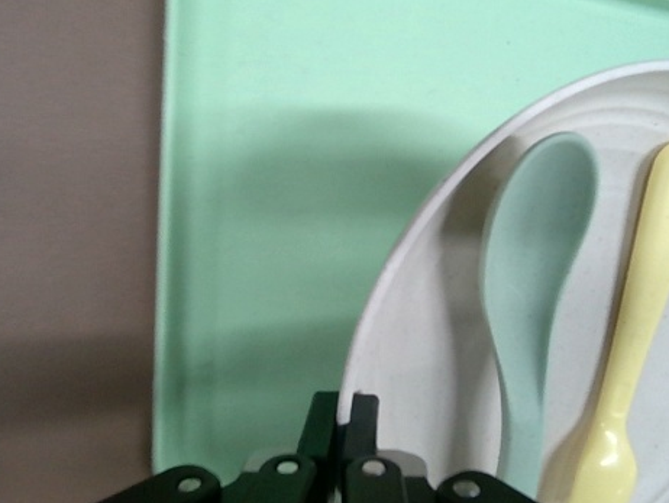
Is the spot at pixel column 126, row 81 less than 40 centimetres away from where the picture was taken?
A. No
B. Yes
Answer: B. Yes
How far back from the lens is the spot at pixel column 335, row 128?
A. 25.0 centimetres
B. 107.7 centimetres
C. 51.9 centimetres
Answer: A. 25.0 centimetres
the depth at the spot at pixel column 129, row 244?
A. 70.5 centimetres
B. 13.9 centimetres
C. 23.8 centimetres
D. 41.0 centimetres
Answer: C. 23.8 centimetres
